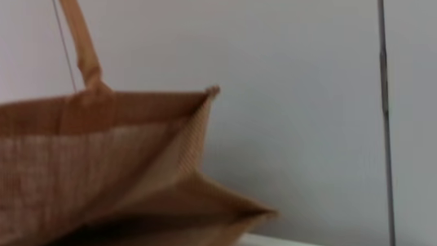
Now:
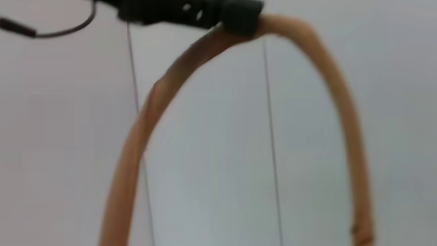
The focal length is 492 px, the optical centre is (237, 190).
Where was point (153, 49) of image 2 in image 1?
out of view
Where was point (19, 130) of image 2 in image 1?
out of view
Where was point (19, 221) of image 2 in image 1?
out of view
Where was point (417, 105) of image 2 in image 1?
out of view
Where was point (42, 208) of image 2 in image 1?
out of view
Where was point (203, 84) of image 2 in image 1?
out of view
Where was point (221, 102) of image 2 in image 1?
out of view
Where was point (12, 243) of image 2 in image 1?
out of view
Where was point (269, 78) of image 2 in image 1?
out of view
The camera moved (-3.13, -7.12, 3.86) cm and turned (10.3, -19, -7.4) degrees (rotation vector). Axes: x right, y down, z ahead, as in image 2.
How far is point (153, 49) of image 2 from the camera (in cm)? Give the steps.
Match in image 1: out of view, so can't triangulate
Estimated depth: about 80.7 cm
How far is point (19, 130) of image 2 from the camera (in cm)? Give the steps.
Match in image 1: out of view, so can't triangulate
Estimated depth: about 77.3 cm
